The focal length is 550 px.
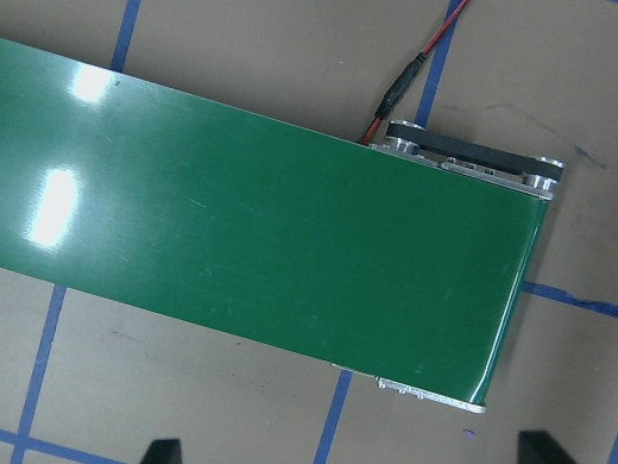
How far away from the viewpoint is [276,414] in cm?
45.5

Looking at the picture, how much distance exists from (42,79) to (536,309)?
411 millimetres

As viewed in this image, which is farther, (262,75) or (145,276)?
(262,75)

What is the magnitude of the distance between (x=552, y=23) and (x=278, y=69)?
0.716ft

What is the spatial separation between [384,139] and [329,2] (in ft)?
0.377

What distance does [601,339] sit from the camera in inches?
17.80

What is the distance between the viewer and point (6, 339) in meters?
0.450

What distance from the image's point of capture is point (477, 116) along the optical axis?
44.0 cm

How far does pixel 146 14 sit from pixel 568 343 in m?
0.431

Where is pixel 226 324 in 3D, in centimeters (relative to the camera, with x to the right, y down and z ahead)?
(-5.8, 6.4, 38.2)

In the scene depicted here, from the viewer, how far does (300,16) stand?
0.435 metres

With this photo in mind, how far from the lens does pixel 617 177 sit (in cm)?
44.3

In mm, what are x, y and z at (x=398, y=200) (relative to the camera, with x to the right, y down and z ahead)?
(61, -21, 376)

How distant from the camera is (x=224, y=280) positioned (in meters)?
0.381

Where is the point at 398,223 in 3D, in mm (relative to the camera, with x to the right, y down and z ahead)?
(62, -6, 378)

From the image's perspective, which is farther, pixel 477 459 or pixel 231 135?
pixel 477 459

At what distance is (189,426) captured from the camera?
45.6 cm

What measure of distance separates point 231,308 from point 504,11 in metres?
0.312

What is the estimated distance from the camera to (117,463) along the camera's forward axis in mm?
458

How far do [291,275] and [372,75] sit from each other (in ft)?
0.575

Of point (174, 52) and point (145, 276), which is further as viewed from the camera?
point (174, 52)
